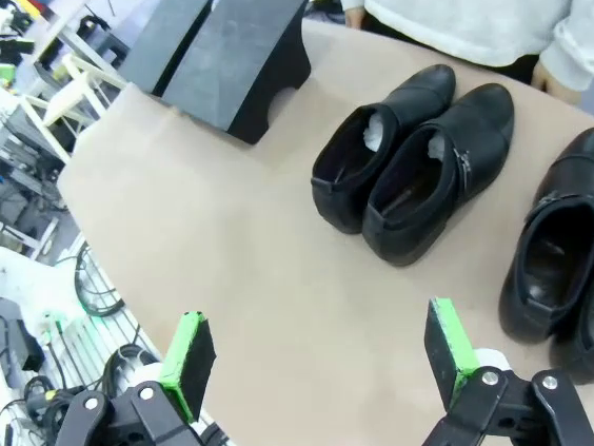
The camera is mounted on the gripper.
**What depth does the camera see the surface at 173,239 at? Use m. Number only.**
0.571

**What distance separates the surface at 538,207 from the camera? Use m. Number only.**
0.306

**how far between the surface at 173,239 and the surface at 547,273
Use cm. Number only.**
50.4

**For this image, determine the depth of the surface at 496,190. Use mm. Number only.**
401

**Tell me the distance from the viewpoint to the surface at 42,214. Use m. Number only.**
2.401

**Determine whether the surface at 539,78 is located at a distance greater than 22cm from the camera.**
Yes

